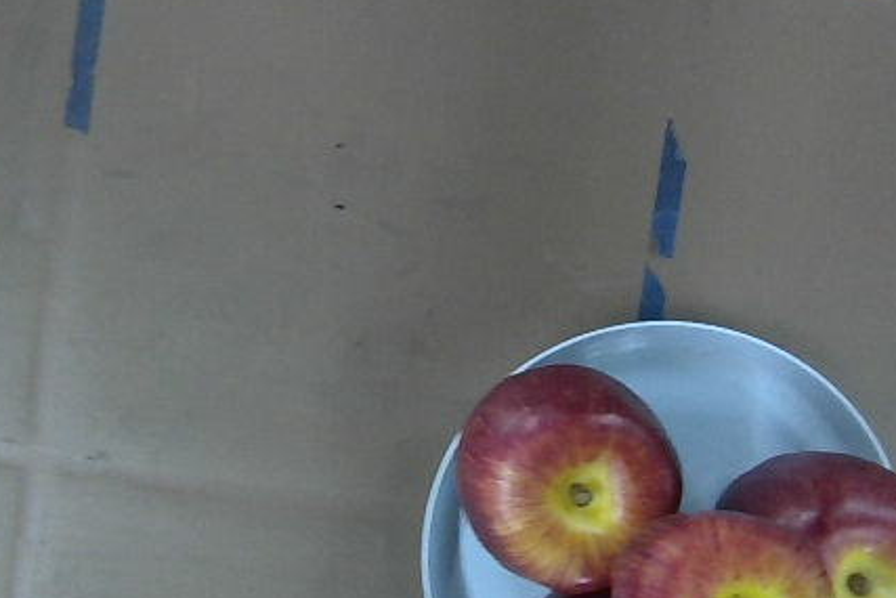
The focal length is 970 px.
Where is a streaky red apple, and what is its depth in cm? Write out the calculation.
Pixel: (567, 462)
Endpoints: (491, 550), (635, 392)
Size in pixels = √((635 - 491)² + (550 - 392)²) = 214 px
Actual size ≈ 7.1 cm
Distance = focal length · actual size / size in pixels = 970 · 7.1 / 214 = 32.2 cm
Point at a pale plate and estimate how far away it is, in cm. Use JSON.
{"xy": [735, 403], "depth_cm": 37.5}
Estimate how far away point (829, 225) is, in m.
0.372
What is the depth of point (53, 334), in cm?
38.5
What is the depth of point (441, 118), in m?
0.375
